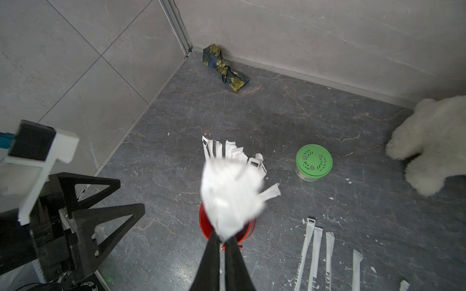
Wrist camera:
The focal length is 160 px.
For alignment with the green-lidded jar near (314,161), the direction of travel is right.
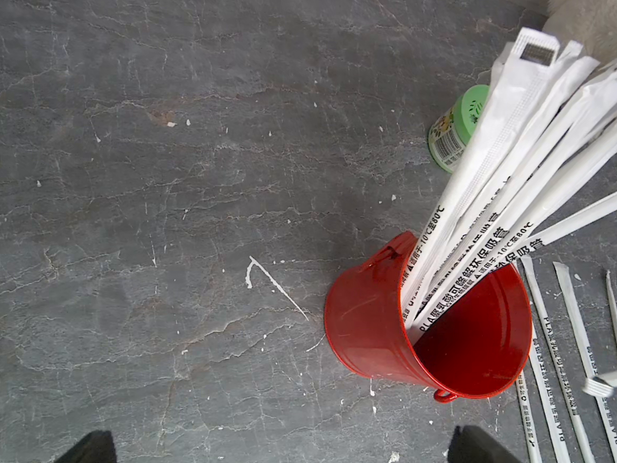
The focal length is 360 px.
For alignment with the green-lidded jar near (458,125), the direction of travel is right.
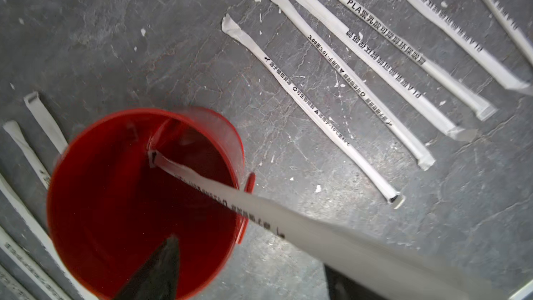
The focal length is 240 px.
For alignment with the red storage container near (88,227), the direction of travel is left.
